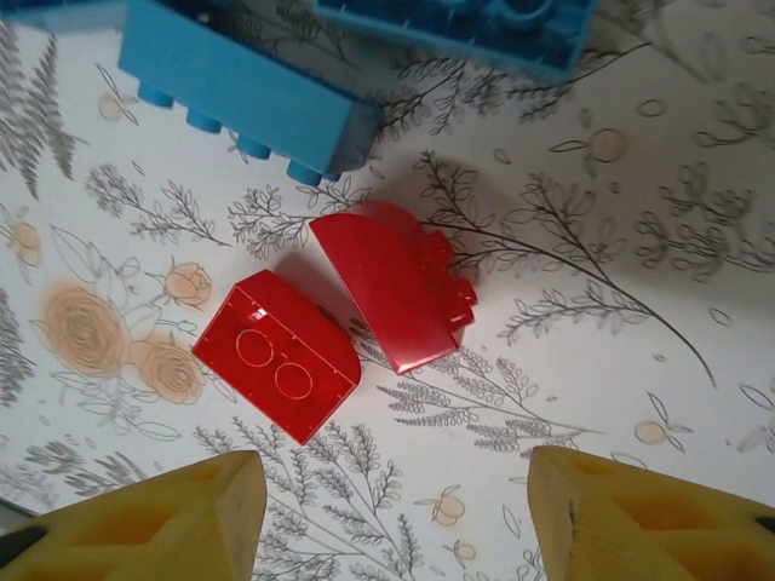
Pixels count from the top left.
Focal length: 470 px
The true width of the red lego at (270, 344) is 4.7 cm.
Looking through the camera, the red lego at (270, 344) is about 14.7 cm away.
